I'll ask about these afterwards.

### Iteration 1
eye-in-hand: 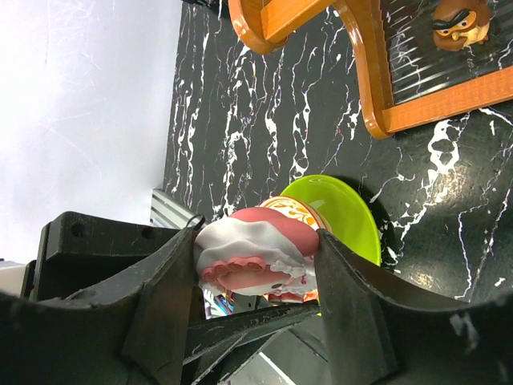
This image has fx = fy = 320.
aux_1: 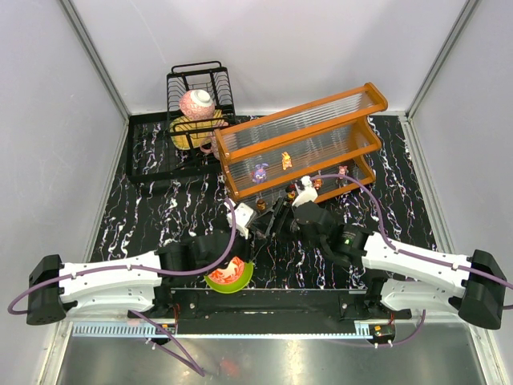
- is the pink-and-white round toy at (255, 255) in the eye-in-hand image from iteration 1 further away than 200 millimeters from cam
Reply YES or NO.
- NO

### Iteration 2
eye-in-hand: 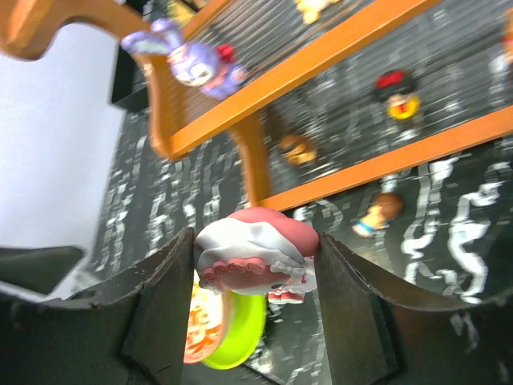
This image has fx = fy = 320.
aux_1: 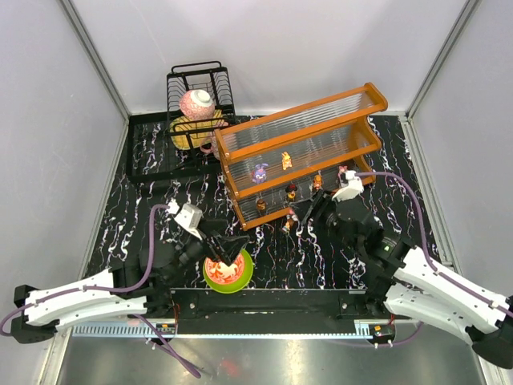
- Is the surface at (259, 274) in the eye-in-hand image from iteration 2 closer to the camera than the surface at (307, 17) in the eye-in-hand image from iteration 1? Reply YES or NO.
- YES
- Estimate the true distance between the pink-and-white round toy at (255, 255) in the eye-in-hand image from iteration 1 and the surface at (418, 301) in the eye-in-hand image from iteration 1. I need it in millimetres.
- 66 millimeters

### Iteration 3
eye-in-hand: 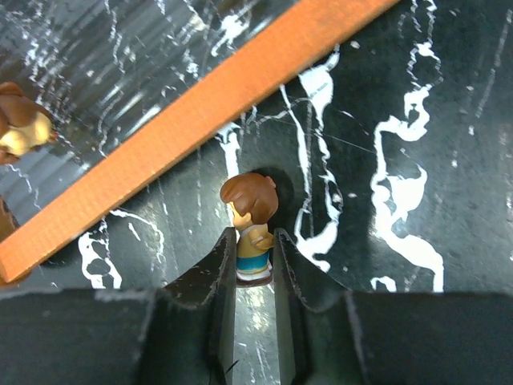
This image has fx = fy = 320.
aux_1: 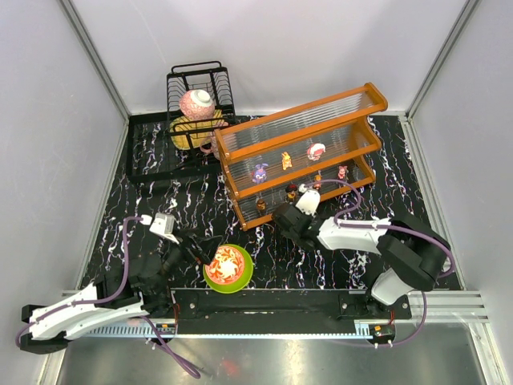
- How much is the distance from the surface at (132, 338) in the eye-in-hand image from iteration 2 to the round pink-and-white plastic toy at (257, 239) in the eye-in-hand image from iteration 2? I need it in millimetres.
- 59 millimeters
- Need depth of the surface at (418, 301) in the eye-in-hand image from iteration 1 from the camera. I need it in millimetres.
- 66 millimeters
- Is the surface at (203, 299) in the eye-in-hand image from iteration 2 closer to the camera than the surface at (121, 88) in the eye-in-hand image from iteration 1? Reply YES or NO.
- YES
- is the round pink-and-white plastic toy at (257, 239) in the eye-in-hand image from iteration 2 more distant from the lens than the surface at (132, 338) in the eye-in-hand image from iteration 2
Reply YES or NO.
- YES
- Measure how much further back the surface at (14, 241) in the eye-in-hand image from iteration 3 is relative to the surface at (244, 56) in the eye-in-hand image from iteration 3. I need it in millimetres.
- 41 millimeters
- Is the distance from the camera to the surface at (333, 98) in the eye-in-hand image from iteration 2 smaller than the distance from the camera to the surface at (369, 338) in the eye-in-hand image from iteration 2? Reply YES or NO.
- NO
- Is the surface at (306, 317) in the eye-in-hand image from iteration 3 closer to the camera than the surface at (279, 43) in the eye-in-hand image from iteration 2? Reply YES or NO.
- YES
